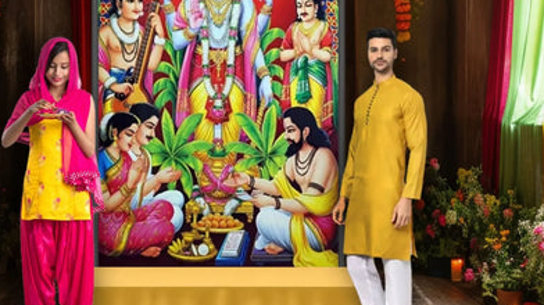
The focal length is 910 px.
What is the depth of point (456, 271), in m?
6.21
